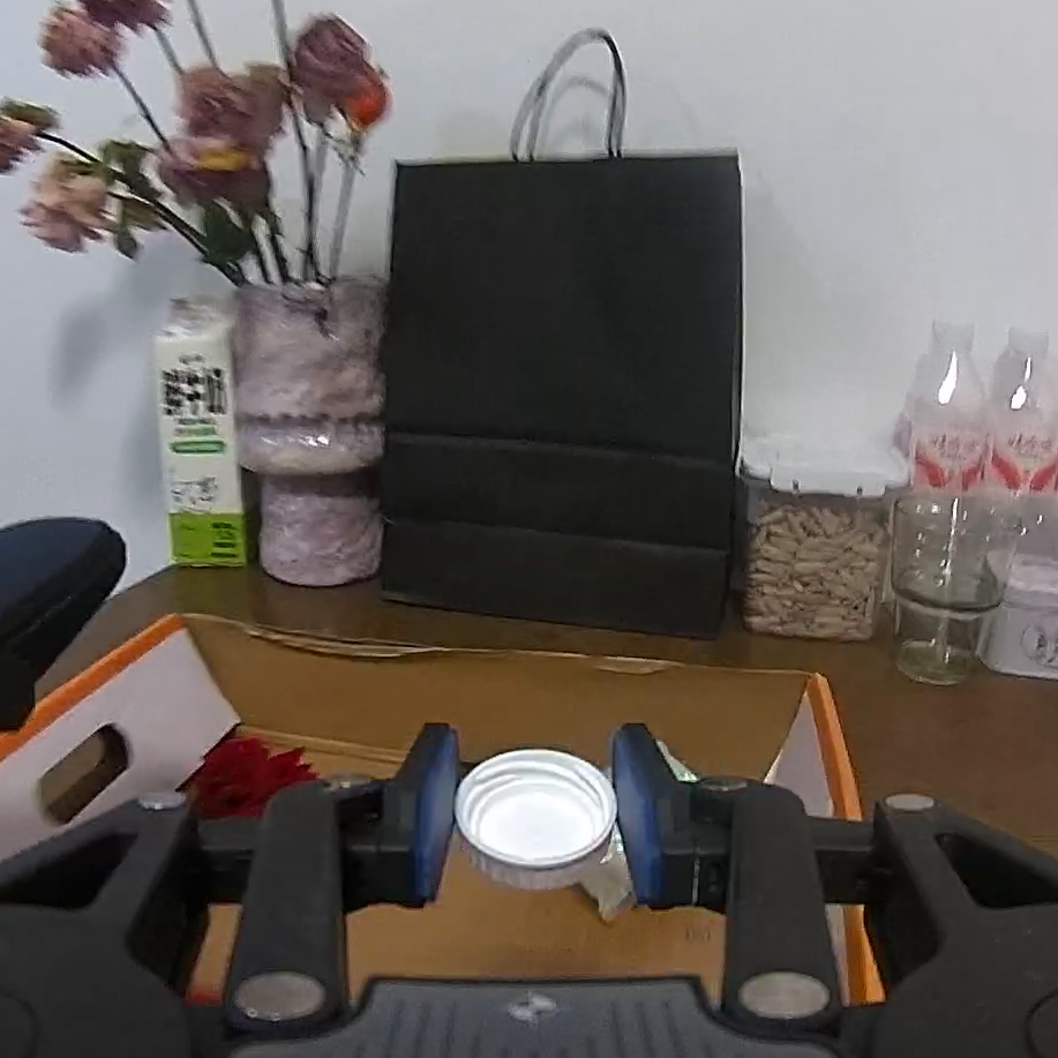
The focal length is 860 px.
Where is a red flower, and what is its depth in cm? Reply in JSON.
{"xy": [246, 765], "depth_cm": 38.1}
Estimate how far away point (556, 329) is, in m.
0.572
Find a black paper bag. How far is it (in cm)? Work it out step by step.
Location: (562, 399)
Endpoints: (557, 622), (565, 159)
Span in pixels = √((565 − 557)² + (622 − 159)²) = 463 px
Actual span ≈ 32.6 cm
Depth = focal length × actual span ÷ span in pixels = 860 × 32.6 ÷ 463 = 60.6 cm
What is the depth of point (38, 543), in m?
0.210
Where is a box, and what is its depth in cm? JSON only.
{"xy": [824, 747], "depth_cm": 32.4}
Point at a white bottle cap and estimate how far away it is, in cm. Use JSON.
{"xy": [534, 803], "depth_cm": 12.3}
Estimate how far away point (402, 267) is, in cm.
59.3
